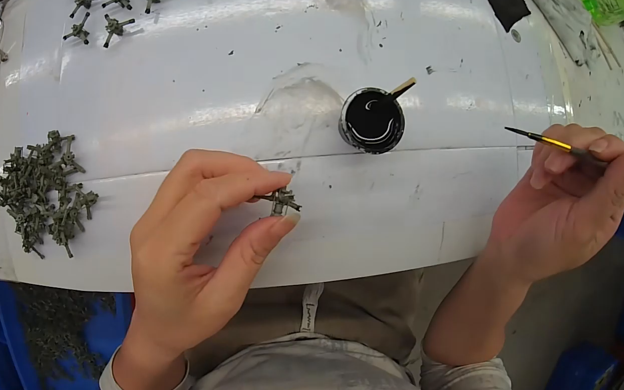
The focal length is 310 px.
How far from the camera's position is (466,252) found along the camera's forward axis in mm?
226

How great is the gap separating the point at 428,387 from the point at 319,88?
0.329 metres

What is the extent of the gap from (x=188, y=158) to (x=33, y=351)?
0.798 m

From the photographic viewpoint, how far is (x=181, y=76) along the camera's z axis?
183 millimetres

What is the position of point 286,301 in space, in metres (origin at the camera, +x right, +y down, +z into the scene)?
(-0.031, 0.133, 0.369)

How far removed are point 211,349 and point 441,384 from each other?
10.61 inches

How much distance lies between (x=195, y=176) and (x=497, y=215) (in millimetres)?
192

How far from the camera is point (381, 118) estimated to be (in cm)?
17.3

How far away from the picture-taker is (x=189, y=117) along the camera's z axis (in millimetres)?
186

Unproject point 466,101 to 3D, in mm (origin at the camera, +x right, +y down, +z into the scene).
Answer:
(123, -72, 212)

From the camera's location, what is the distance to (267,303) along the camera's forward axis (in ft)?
1.205

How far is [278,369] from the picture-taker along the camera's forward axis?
0.801ft

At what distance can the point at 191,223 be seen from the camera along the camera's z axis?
4.79 inches

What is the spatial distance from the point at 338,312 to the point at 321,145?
24.2 cm

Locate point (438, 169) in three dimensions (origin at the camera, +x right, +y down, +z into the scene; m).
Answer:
(0.094, -0.019, 0.215)

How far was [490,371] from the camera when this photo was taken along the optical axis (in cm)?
24.1

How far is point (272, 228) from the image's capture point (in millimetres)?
146
